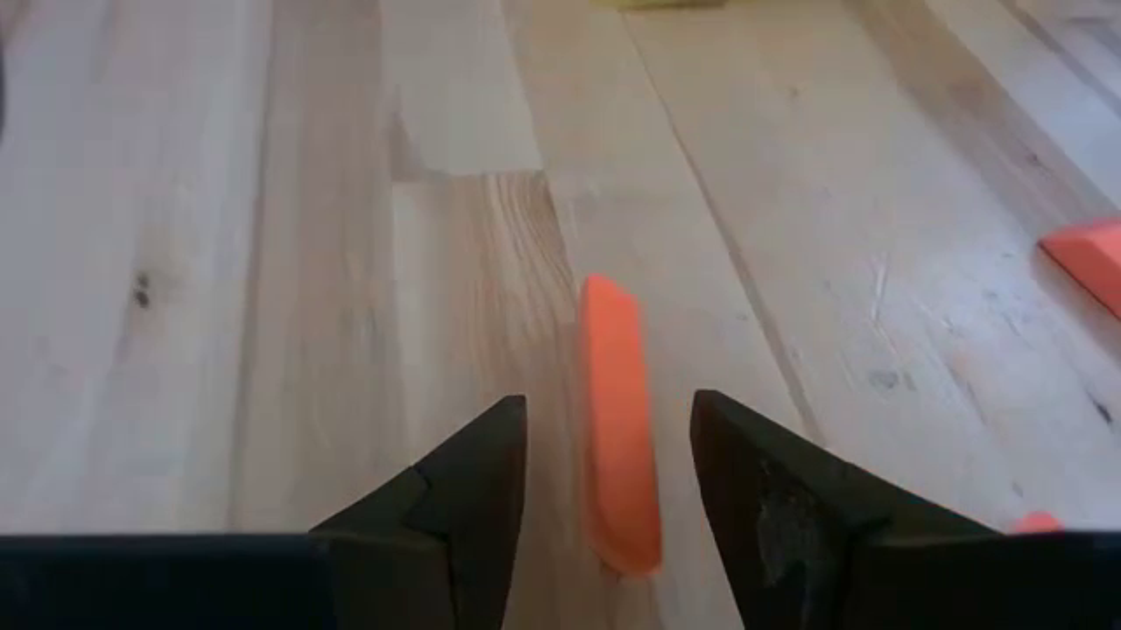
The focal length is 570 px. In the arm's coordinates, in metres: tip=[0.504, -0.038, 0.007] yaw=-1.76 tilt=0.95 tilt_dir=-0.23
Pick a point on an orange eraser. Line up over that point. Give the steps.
Orange eraser: at (1083, 247)
Spot straight below the gripper: (607, 452)
Offset right in the image ≈ 0.136 m
Offset up in the image ≈ 0.060 m
Image right, in the arm's axes = (cos(yaw), sin(yaw)) = (cos(-1.76), sin(-1.76)) = (-0.188, -0.982)
Image up, in the arm's axes = (-sin(yaw), cos(yaw)) = (0.982, -0.188)
Move = offset right × image right + offset up × image up = 0.136 × (-0.188, -0.982) + 0.060 × (0.982, -0.188) = (0.033, -0.145) m
Target = tip + move = (0.504, -0.038) + (0.033, -0.145) = (0.537, -0.183) m
Length of the move = √(0.033² + (-0.145)²) = 0.149 m
Lined up before moving (within 0.02 m)? 0.149 ≥ 0.02, so no
